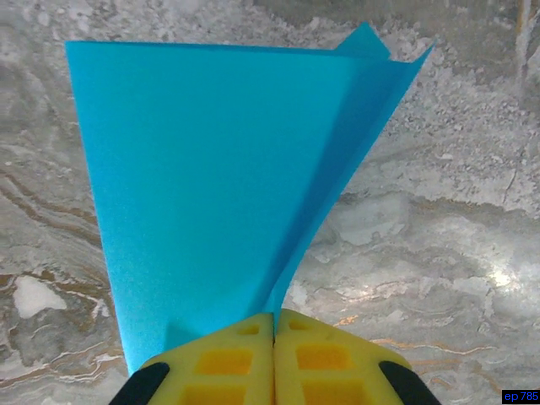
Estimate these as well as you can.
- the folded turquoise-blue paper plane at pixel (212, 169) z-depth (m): 0.104
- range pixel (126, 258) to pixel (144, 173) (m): 0.032
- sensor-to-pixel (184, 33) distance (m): 0.102
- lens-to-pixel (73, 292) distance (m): 0.128
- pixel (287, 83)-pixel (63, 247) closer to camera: pixel (287, 83)
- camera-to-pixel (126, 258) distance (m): 0.115
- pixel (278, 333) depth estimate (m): 0.076
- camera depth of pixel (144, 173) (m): 0.107
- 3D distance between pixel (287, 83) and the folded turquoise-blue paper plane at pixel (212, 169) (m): 0.035
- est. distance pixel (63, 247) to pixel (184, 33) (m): 0.090
